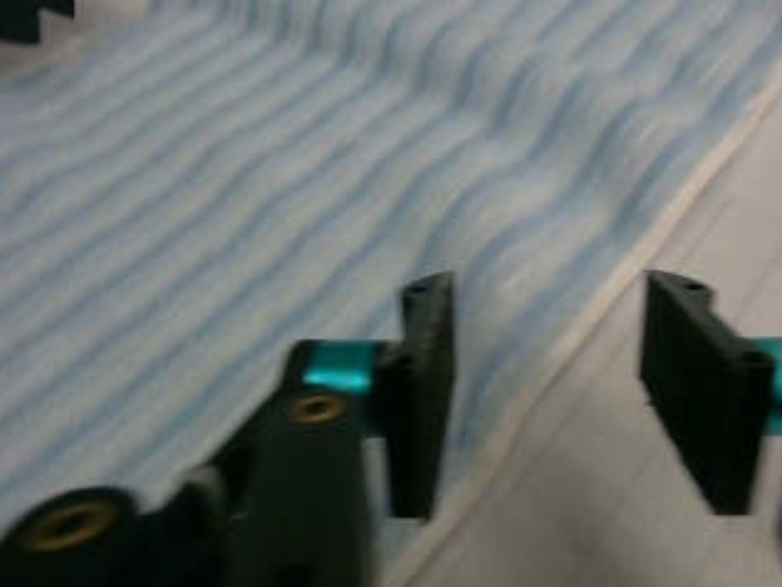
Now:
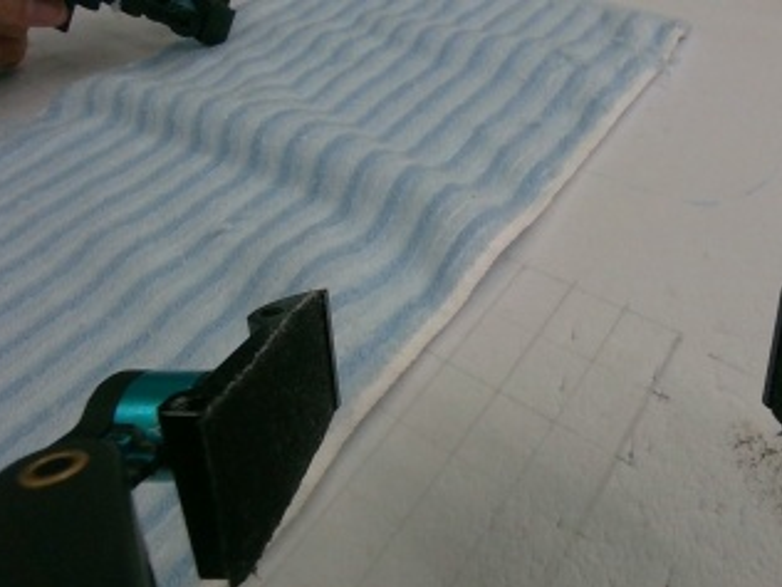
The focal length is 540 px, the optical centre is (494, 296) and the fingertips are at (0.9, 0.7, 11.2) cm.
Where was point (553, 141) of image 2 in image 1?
[747, 50]
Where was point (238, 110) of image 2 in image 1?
[366, 3]
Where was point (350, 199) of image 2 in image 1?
[507, 111]
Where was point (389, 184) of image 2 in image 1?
[559, 94]
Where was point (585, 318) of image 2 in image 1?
out of view
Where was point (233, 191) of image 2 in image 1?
[365, 98]
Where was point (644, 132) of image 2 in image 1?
out of view
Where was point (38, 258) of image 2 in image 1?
[155, 169]
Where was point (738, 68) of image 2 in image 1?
out of view
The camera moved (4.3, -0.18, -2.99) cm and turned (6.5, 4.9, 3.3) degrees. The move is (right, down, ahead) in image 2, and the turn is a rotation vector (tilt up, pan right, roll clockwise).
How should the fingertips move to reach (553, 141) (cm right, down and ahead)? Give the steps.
Same point in image 1: (747, 50)
Lens distortion: small
Corrected for the turn = (747, 50) rotated by (-6.5, -4.9, -3.3) degrees = (672, 116)
Parallax in x = 672 − 553 = 119 px
Pixels from centre = 672 − 494 = 178 px
Depth = (focal length × move right − pixels from centre × move ahead) ÷ parallax = (540 × 4.3 − 178 × (-2.99)) ÷ 119 = (2322 − (-532.22)) ÷ 119 = 2854.22 ÷ 119 = 24.0 cm
Right of the camera = (x − centre x) × depth ÷ focal length = (553 − 494) × 24.0 ÷ 540 = 2.6 cm
Down from the camera = (y − centre y) × depth ÷ focal length = (141 − 296) × 24.0 ÷ 540 = -6.9 cm
From the fingertips = (right, down, depth) − fingertips = (2.6, -6.9, 24.0) − (0.9, 0.7, 11.2) = (1.7, -7.6, 12.8) cm
Between the fingers? no
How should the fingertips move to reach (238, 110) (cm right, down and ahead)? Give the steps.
Same point in image 1: (366, 3)
Lens distortion: small
Corrected for the turn = (366, 3) rotated by (-6.5, -4.9, -3.3) degrees = (310, 81)
Parallax in x = 310 − 238 = 72 px
Pixels from centre = 310 − 494 = -184 px
Depth = (focal length × move right − pixels from centre × move ahead) ÷ parallax = (540 × 4.3 − (-184) × (-2.99)) ÷ 72 = (2322 − 550.16) ÷ 72 = 1771.84 ÷ 72 = 24.6 cm
Right of the camera = (x − centre x) × depth ÷ focal length = (238 − 494) × 24.6 ÷ 540 = -11.7 cm
Down from the camera = (y − centre y) × depth ÷ focal length = (110 − 296) × 24.6 ÷ 540 = -8.5 cm
From the fingertips = (right, down, depth) − fingertips = (-11.7, -8.5, 24.6) − (0.9, 0.7, 11.2) = (-12.6, -9.2, 13.4) cm
Between the fingers? no
